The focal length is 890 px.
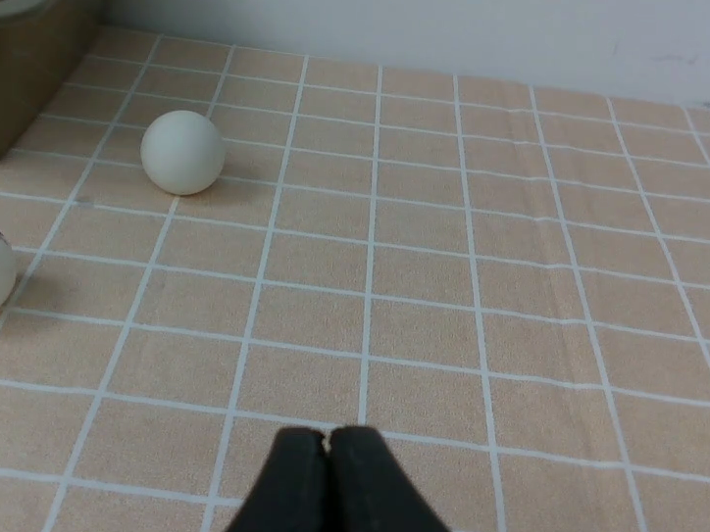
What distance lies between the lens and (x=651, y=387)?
366mm

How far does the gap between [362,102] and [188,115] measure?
149mm

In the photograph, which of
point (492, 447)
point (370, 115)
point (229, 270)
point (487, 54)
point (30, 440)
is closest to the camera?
point (30, 440)

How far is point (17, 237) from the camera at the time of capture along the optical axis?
386 mm

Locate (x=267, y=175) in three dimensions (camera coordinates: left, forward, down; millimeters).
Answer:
(45, 457, -47)

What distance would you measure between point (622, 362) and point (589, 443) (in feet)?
0.174

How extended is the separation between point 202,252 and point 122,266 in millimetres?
37

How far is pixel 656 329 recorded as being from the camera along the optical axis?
0.398m

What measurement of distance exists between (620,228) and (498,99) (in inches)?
5.73

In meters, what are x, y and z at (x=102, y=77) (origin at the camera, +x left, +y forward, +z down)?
(0.150, 0.522, -0.112)

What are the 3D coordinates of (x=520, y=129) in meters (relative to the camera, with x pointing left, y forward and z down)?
(-0.098, 0.536, -0.081)

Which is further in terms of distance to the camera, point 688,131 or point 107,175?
point 688,131

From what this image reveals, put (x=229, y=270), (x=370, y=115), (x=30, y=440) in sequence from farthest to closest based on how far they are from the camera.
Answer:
(x=370, y=115)
(x=229, y=270)
(x=30, y=440)

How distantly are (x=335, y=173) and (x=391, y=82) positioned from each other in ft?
0.415

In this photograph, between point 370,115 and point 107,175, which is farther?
point 370,115

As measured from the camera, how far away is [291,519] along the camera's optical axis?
89 millimetres

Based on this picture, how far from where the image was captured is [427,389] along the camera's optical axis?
0.346 m

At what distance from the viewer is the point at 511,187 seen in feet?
1.576

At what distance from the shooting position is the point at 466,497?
12.09 inches

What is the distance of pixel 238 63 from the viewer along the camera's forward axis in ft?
1.843

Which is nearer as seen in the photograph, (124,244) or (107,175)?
(124,244)

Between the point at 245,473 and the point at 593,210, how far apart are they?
255 millimetres

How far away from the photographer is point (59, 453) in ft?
0.972
